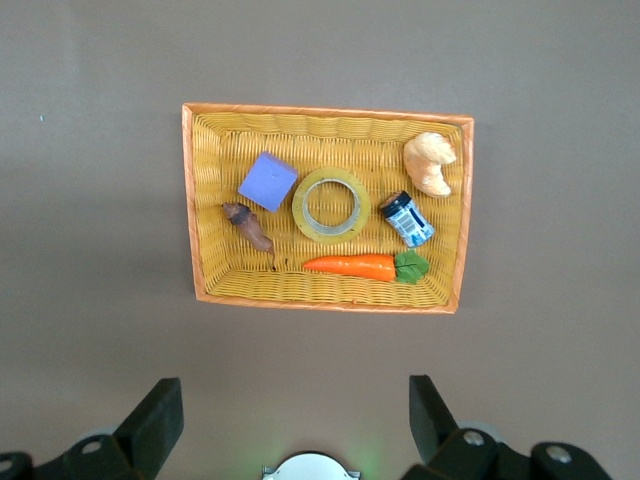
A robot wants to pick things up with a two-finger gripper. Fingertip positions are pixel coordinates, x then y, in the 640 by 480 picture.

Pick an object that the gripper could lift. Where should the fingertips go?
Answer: [[387, 231], [421, 204]]

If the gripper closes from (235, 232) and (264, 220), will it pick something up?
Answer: Yes

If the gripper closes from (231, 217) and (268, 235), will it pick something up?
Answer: No

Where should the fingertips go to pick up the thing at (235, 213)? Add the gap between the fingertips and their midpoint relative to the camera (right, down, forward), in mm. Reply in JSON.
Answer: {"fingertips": [[234, 233], [264, 217]], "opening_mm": 51, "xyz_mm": [-108, -23, 574]}

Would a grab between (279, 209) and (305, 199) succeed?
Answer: No

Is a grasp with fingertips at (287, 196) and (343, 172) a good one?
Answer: No

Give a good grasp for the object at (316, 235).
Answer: [[318, 163], [327, 197]]

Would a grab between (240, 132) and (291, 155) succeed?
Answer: No

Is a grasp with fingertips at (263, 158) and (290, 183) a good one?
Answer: No

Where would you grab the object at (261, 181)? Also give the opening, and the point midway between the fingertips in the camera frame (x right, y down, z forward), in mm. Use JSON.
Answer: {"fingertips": [[247, 165], [294, 196]], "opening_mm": 80, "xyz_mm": [-75, -88, 564]}

